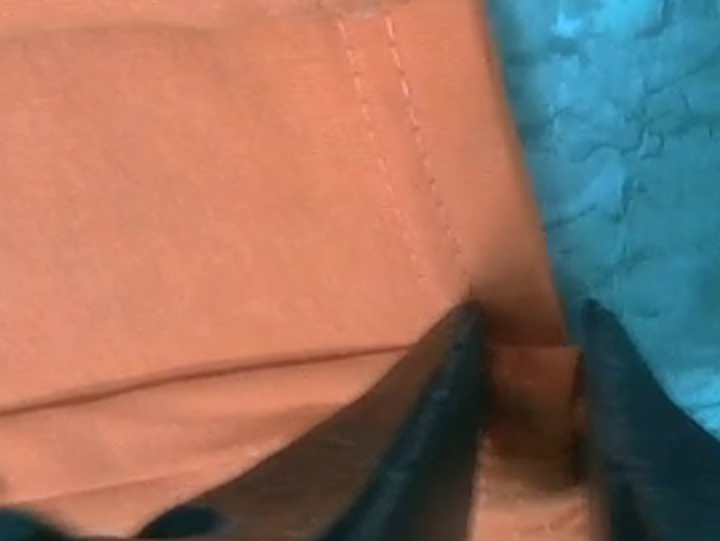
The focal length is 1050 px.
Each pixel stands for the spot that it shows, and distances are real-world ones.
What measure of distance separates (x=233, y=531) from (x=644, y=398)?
0.047 metres

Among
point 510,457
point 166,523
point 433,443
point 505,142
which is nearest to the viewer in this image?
point 166,523

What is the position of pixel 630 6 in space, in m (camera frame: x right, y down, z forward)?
(0.034, -0.033, 0.127)

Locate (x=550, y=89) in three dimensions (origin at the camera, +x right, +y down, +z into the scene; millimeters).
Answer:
(25, -24, 134)

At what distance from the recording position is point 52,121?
0.146 m

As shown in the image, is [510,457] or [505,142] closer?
[505,142]

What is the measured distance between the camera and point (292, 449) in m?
0.098

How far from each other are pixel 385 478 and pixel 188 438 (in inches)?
3.19

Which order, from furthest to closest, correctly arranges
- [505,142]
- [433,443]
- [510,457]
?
[510,457] → [505,142] → [433,443]

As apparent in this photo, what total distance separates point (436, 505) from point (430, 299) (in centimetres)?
4.4

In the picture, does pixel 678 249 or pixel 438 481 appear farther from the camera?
pixel 678 249

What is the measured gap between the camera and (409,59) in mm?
134

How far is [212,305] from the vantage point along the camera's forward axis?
15.6 cm

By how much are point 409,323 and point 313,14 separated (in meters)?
0.047

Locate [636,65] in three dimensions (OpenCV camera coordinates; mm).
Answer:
(35, -26, 130)

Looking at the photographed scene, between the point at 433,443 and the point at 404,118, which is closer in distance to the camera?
the point at 433,443

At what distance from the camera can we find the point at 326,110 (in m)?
0.140

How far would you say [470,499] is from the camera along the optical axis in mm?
148

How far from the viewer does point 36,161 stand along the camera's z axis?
149mm

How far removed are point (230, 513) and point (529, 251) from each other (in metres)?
0.073

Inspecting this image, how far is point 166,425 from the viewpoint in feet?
0.544

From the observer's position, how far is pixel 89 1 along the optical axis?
0.436ft
